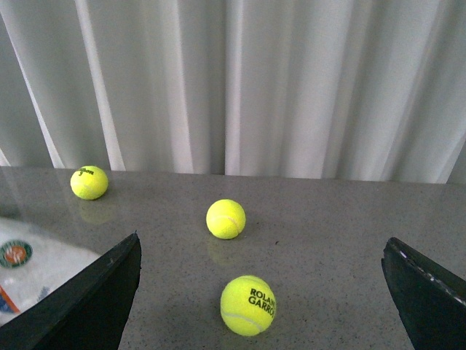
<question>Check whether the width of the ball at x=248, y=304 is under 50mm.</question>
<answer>No</answer>
